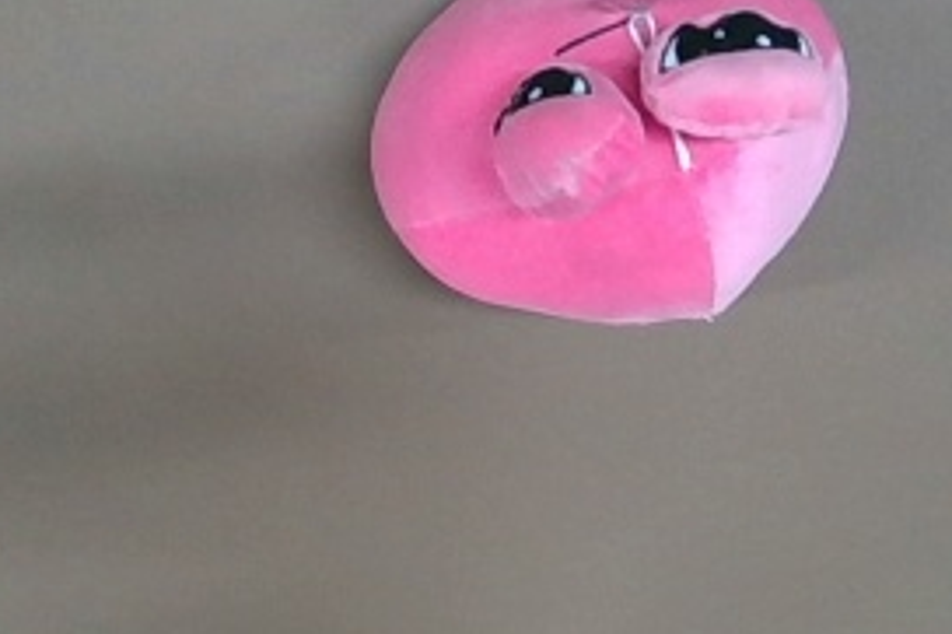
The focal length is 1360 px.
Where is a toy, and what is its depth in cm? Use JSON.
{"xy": [607, 131], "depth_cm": 41.9}
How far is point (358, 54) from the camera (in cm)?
60.9
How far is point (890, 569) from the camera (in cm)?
65.2
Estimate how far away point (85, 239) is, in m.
0.629
